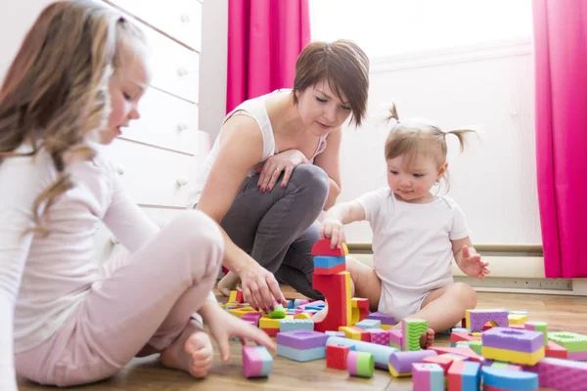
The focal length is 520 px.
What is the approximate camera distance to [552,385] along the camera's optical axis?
2.59 ft

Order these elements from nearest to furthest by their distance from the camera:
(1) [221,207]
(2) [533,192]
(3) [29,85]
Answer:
1. (3) [29,85]
2. (1) [221,207]
3. (2) [533,192]

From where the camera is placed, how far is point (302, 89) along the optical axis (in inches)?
53.7

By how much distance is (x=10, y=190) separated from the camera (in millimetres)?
645

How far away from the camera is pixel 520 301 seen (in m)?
1.81

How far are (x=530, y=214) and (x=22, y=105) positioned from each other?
1906mm

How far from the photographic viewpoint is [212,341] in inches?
43.1

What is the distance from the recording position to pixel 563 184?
76.1 inches

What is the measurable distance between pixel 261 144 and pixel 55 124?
745mm

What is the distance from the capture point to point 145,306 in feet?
2.43

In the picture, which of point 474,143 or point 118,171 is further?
point 474,143

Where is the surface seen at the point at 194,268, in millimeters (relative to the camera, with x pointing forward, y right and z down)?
(755, -145, 107)

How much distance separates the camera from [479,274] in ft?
4.19

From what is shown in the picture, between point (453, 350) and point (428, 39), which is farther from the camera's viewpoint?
point (428, 39)

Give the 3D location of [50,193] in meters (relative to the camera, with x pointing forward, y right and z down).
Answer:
(0.65, -0.31, 0.00)

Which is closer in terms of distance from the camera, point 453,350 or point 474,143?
point 453,350

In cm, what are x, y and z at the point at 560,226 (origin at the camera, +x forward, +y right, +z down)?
(195, 101, 12)

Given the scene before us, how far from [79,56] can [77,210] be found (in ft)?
0.75

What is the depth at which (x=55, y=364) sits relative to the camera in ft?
2.45

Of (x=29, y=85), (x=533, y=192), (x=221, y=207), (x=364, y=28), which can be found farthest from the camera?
(x=364, y=28)

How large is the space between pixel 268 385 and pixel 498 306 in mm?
1111

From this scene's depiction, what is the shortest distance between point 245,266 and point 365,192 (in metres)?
1.28

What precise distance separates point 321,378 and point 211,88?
1.99m
